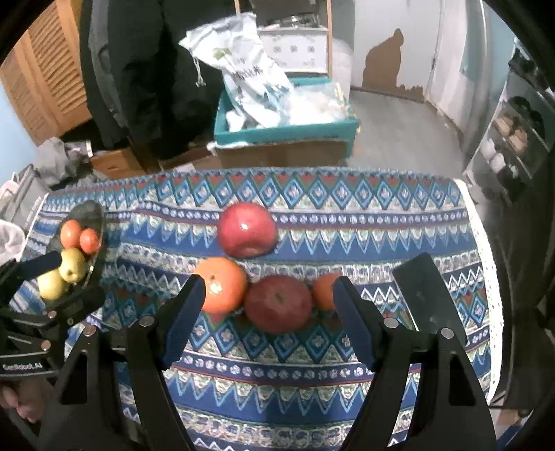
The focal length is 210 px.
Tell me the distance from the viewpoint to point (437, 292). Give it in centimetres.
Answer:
Approx. 21.1 cm.
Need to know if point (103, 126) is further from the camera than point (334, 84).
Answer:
Yes.
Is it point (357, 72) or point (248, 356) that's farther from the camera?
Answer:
Point (357, 72).
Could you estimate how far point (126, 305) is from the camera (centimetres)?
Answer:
Approx. 23.1 cm.
